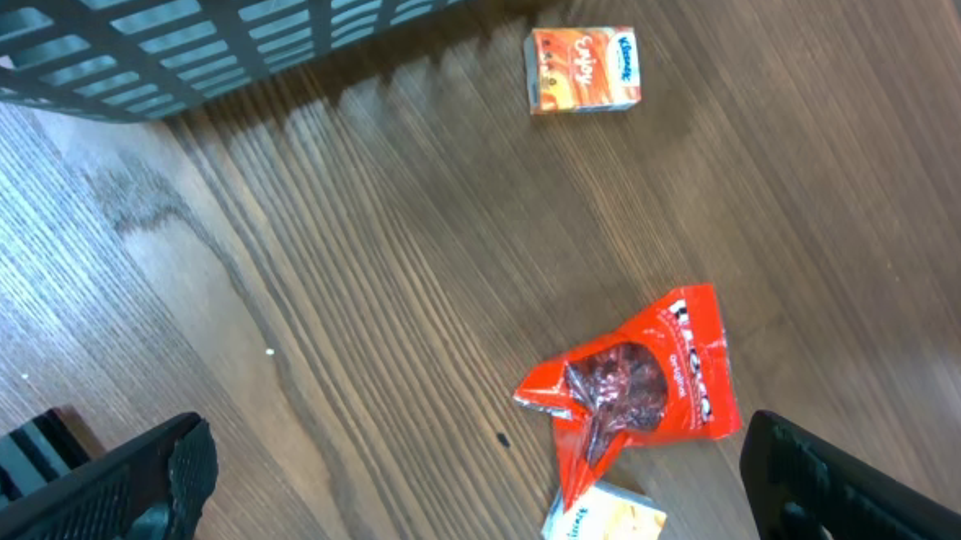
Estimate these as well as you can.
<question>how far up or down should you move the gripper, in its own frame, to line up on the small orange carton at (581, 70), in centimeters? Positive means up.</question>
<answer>2.7</answer>
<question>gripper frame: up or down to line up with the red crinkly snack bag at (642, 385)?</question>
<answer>down</answer>
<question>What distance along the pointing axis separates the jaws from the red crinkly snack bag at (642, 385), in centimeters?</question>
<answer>20.2</answer>
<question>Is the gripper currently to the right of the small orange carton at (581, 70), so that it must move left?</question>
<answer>No</answer>
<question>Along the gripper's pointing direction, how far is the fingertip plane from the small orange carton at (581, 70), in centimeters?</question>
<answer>29.8</answer>
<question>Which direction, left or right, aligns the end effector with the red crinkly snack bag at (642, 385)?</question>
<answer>right</answer>
